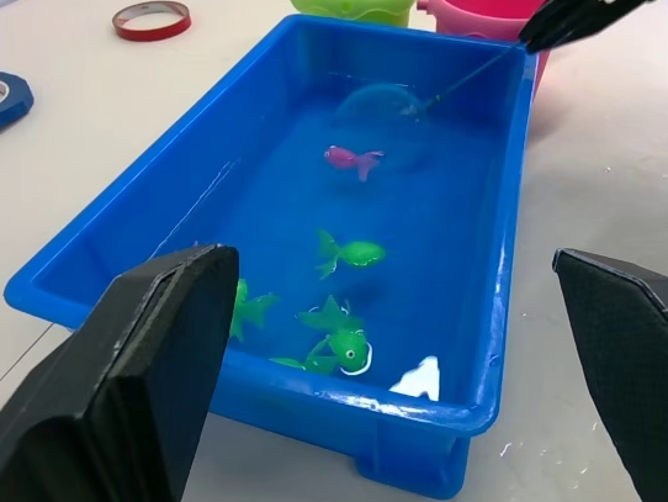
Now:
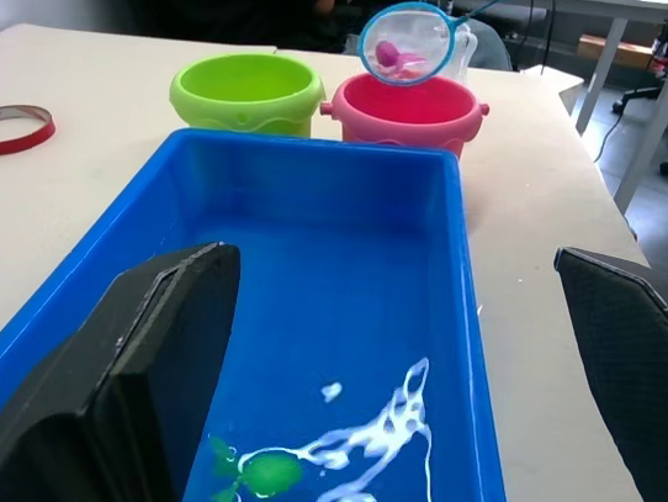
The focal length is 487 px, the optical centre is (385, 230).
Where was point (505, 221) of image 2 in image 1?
[585, 129]
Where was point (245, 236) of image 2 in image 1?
[339, 116]
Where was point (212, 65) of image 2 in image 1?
out of view
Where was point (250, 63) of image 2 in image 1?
out of view
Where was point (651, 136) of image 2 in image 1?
out of view
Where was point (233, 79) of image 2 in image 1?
out of view
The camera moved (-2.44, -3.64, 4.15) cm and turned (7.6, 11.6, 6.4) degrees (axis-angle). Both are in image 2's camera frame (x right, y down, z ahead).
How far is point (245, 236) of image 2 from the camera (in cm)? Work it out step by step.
Same point in image 1: (339, 116)
Lens distortion: small
Without the rotation = (339, 116) rotated by (-7.6, -11.6, -6.4) degrees = (229, 191)
Disparity in y = 191 - 236 = -45 px
Pixels from centre = 191 - 230 = -39 px
Depth = (focal length * move down - pixels from centre * move ahead) / disparity = (487 * (-3.64) - (-39) * 4.15) / (-45) = (-1772.68 - (-161.85)) / (-45) = -1610.83 / (-45) = 35.8 cm
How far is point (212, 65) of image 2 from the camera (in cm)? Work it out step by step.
Same point in image 1: out of view, so can't triangulate
Depth by eye ≈ 43.5 cm
